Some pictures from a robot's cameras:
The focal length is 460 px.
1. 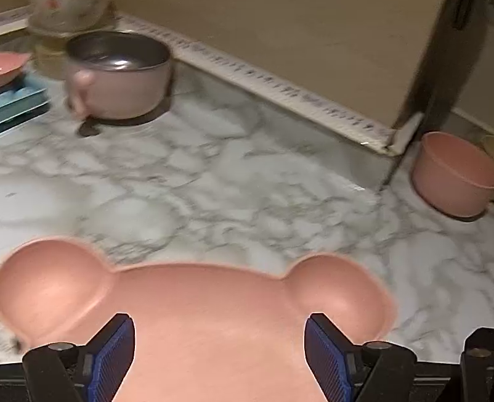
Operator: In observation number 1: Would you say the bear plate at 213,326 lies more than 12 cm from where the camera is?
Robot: yes
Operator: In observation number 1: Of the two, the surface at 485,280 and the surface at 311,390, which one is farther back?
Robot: the surface at 485,280
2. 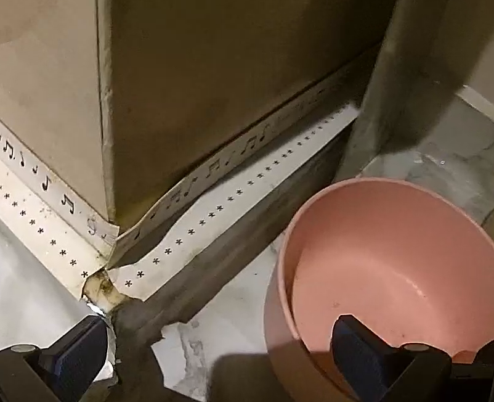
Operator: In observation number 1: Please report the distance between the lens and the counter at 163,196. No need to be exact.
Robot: 41 cm
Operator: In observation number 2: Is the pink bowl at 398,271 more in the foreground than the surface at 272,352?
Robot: no
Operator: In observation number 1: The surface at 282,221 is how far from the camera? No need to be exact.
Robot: 42 cm
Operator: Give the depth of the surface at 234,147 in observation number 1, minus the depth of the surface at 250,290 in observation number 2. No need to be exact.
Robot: 28 cm
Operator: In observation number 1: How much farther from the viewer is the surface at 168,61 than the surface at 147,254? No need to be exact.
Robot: 12 cm
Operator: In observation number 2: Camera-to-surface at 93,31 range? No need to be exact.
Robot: 9 cm
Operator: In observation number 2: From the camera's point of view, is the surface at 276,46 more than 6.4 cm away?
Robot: yes
